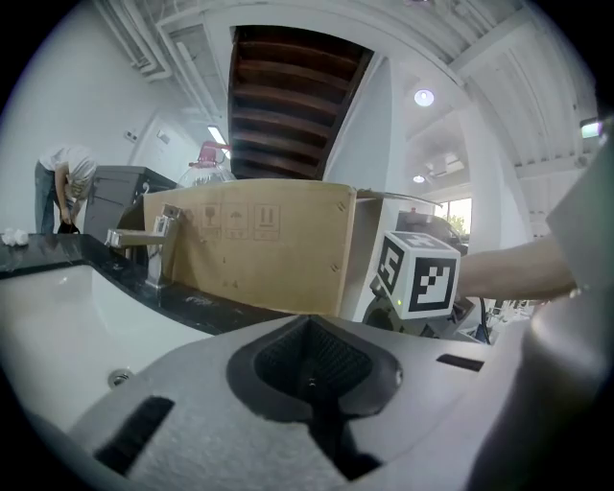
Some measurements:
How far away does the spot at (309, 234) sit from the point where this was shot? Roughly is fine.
27 centimetres

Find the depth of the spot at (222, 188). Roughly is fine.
26 centimetres

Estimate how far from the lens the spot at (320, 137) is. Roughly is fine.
146 centimetres

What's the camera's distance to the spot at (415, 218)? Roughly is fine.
66 centimetres

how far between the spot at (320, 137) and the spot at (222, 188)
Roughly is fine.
169 centimetres

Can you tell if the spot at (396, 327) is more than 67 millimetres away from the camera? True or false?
true

